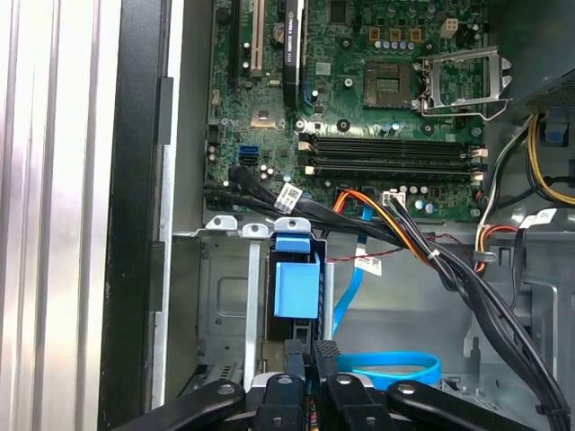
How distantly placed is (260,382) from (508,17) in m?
0.346

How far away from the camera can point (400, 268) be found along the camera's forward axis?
1.076 feet

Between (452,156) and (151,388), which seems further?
(452,156)

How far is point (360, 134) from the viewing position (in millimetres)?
315

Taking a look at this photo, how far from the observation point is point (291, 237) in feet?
0.556

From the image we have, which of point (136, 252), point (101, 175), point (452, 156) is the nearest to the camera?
point (136, 252)

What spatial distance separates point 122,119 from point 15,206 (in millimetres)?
257

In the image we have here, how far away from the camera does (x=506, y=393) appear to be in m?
0.276

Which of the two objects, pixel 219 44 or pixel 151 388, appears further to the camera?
pixel 219 44

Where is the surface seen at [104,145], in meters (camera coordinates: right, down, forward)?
(-0.172, -0.070, 0.337)

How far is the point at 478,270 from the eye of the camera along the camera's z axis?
0.913ft

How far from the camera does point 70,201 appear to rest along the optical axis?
1.098 ft

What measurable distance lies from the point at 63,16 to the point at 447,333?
0.474 m

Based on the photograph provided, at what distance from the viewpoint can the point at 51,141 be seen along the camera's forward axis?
0.338 metres

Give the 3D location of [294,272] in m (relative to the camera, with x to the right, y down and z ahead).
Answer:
(0.004, 0.025, 0.171)

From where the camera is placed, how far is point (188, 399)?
10.1cm

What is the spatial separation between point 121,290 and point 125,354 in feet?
0.091

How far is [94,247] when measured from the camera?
1.092 feet

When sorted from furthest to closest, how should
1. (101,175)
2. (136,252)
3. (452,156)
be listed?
(101,175) > (452,156) > (136,252)

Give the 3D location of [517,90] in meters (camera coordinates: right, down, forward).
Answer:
(0.184, -0.102, 0.279)

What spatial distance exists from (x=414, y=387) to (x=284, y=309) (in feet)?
0.241

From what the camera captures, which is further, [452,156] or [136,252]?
[452,156]

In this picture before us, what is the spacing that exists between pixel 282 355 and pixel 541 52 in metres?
0.276
